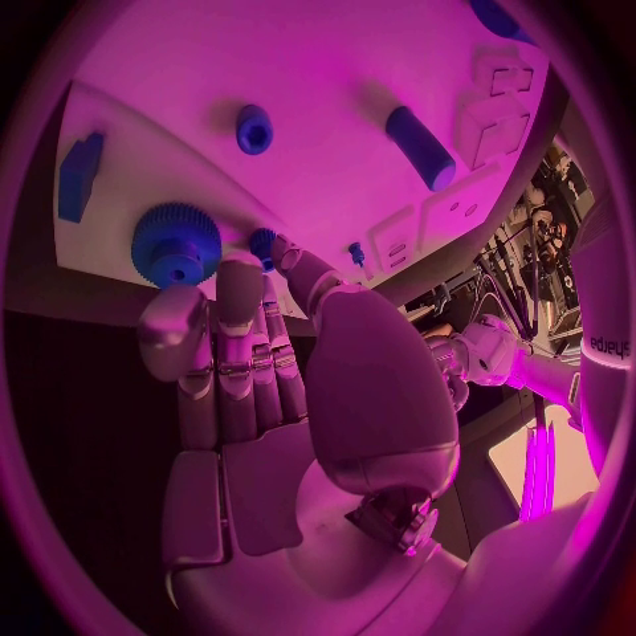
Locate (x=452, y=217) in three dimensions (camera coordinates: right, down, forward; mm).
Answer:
(181, -104, 176)

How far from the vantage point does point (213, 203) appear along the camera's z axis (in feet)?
0.282

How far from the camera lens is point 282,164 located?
0.075 meters

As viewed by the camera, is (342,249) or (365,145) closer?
(365,145)

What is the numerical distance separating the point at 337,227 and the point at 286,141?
8.0 centimetres

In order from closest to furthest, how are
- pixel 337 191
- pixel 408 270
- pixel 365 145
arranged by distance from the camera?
1. pixel 365 145
2. pixel 337 191
3. pixel 408 270

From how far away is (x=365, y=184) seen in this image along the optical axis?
0.105 metres

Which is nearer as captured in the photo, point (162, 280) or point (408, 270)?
point (162, 280)

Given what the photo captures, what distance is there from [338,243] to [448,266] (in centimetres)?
42.6

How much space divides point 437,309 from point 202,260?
1687 mm

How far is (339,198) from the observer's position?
11.0 centimetres

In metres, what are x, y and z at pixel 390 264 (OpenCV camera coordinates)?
(0.109, -0.061, 0.233)

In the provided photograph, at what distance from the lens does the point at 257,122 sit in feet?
0.142

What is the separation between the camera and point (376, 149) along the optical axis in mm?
80

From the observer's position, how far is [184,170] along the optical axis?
0.063 m

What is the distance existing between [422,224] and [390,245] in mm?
44

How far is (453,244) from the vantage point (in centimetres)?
27.5
